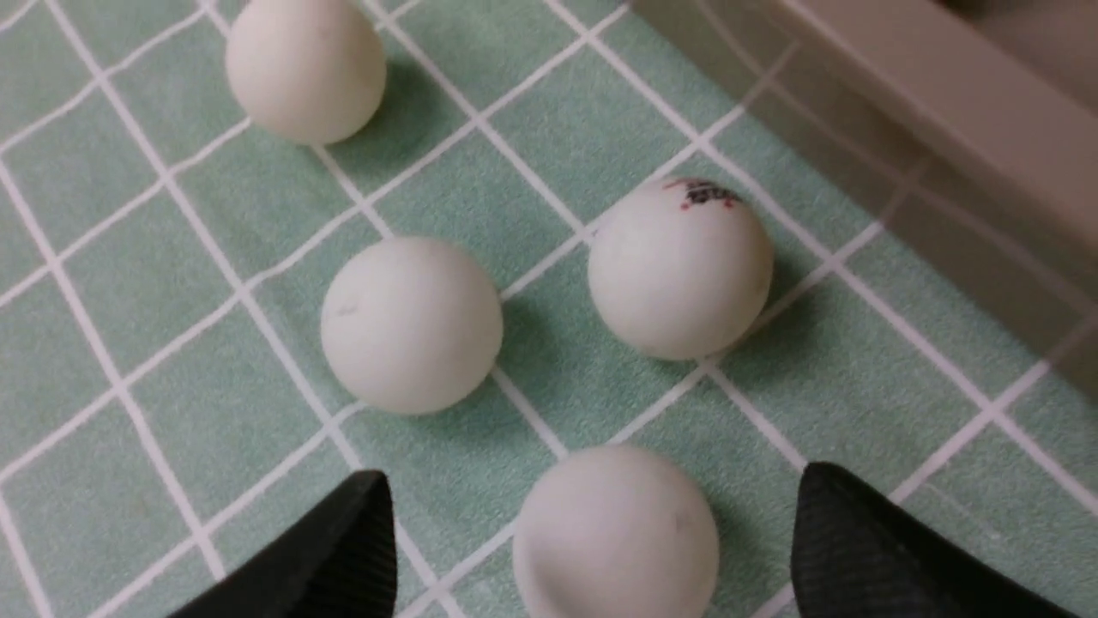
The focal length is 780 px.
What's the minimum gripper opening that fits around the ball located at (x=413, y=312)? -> approximately 3.8 cm
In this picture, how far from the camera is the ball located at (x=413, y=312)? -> approximately 15.5 cm
